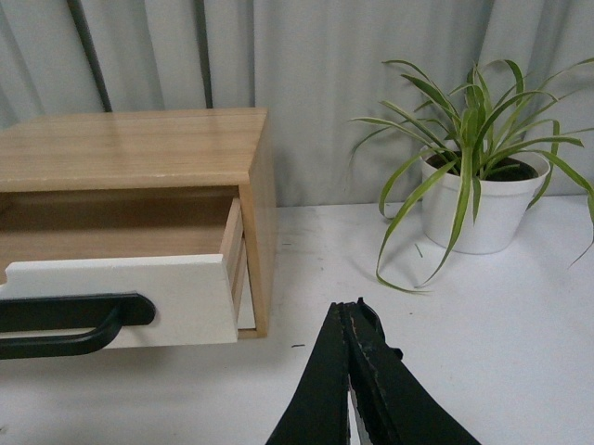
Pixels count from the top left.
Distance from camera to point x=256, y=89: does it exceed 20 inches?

yes

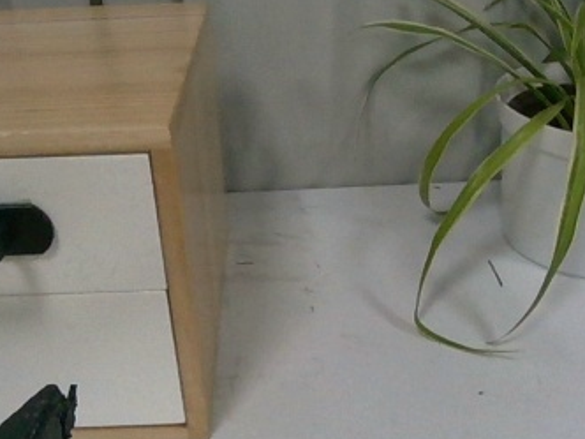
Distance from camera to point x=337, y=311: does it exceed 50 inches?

no

